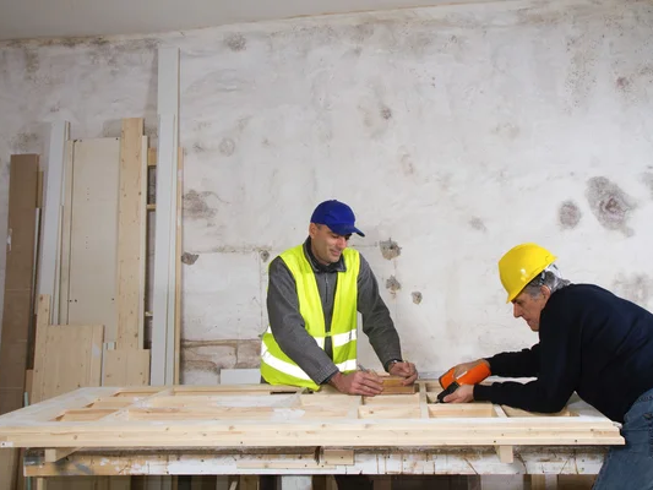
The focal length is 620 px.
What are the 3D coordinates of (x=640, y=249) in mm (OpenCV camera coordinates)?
(2020, 28, 3971)

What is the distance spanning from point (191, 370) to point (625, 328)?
115 inches

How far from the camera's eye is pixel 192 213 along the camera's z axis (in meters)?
4.31

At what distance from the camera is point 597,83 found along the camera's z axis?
4085mm

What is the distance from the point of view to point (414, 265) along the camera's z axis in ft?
13.5

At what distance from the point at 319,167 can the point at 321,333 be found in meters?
1.51

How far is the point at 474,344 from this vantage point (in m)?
4.05

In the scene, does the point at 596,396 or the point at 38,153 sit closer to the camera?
the point at 596,396

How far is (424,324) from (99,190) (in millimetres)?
2389

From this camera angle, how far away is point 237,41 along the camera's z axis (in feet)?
14.5

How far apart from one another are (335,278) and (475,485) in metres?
1.77

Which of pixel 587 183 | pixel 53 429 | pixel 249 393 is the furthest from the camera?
pixel 587 183

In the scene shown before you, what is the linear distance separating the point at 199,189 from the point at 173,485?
1.96 m

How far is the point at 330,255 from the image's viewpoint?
9.95 feet

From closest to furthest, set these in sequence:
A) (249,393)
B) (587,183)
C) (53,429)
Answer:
(53,429)
(249,393)
(587,183)

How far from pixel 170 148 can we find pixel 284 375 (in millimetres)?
1970

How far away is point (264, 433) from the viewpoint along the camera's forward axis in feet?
6.96

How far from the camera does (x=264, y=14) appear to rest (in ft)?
14.0

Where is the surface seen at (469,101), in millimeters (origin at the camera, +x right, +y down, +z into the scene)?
(967, -971, 4180)

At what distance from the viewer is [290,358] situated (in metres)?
2.88

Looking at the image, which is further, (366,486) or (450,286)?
(450,286)

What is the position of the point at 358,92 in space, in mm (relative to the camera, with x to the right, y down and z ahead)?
(219, -1046, 4266)

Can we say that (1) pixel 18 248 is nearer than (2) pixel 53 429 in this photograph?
No
